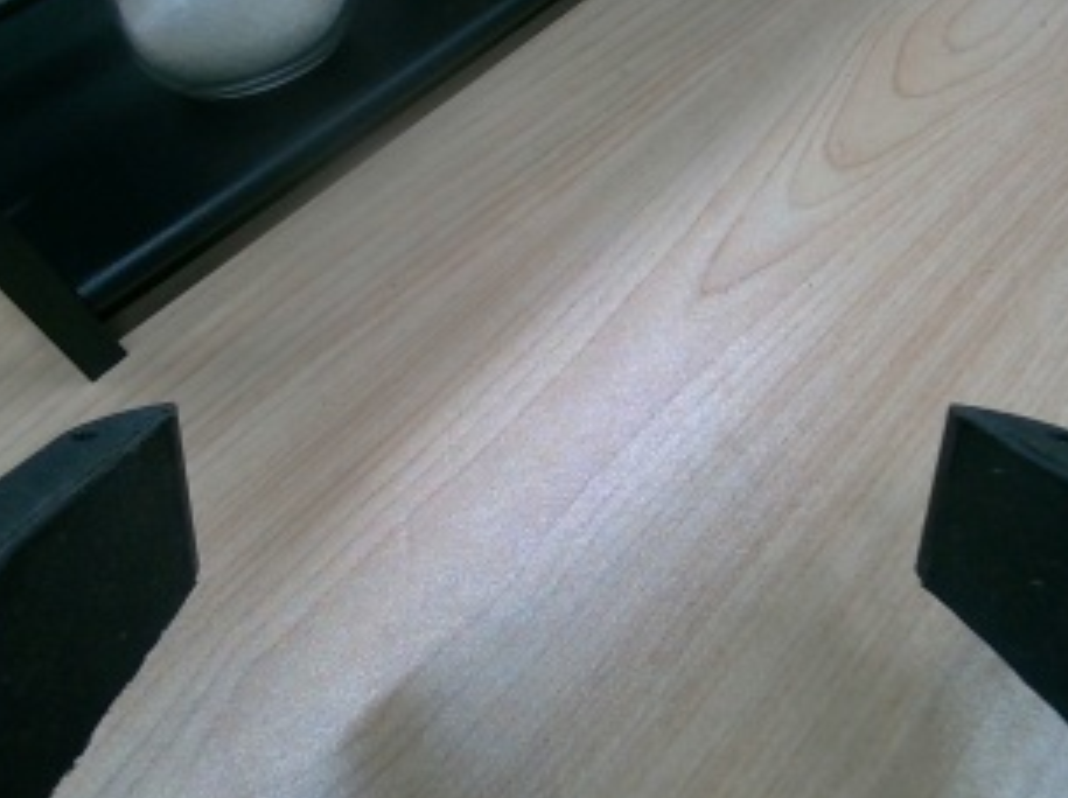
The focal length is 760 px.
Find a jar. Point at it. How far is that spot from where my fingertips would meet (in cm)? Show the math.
Where the fingertips would meet: at (541, 439), depth ≈ 11.4 cm
Jar: at (232, 29), depth ≈ 19.4 cm
Ahead = object depth - fingertip depth = 19.4 - 11.4 = 8.0 cm
Right of the fingertips ≈ -7.2 cm
Down from the fingertips ≈ -10.0 cm
Straight-line distance = sqrt(ahead^2 + right^2 + down^2) = sqrt(8.0^2 + (-7.2)^2 + (-10.0)^2) = 14.7 cm
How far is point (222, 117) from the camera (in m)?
0.207
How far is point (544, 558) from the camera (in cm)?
12.3
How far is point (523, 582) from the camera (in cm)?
12.1
